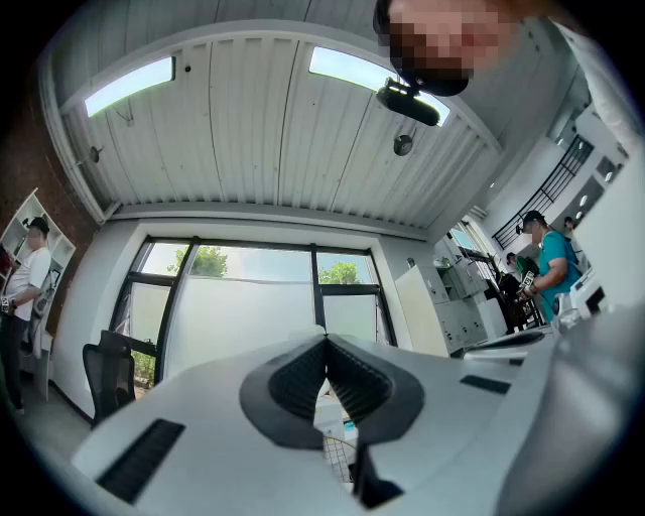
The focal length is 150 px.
Is the point at (357, 185) farther from the camera than the point at (408, 251)? Answer yes or no.
=> no
What distance separates the point at (185, 270) from the camera in feet?
=> approximately 4.9 ft
Less than 2 ft between the lens and the point at (201, 173)? Answer yes or no.
=> no
Can you tell how far the point at (386, 274) is from the camera in feet?
=> approximately 6.2 ft
In this picture, how far from the camera is the point at (454, 190) in feet?
=> approximately 5.8 ft
Please give distance of the point at (201, 173) from the point at (386, 274). (Unit: feet)
=> approximately 8.4 ft
How far is the point at (242, 197) from me, looking through this camera in feet?
=> approximately 5.6 ft
